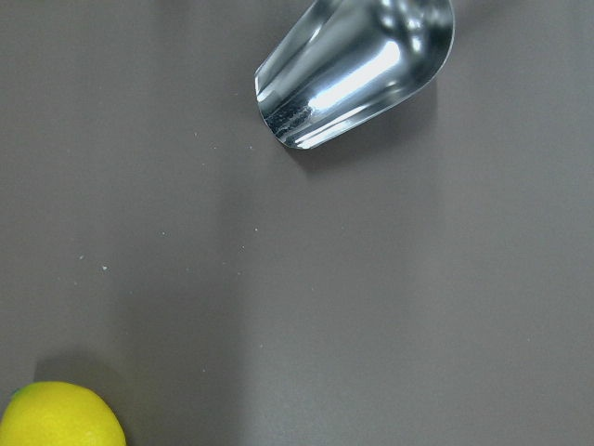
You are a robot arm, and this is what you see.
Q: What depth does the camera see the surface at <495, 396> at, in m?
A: 0.325 metres.
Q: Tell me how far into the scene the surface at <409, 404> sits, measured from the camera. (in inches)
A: 12.8 inches.
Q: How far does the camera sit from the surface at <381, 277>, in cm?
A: 32.9 centimetres.
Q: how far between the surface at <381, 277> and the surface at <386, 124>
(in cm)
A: 11.9 centimetres.
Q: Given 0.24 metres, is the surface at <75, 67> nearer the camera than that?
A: No.
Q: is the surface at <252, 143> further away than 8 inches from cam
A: Yes.
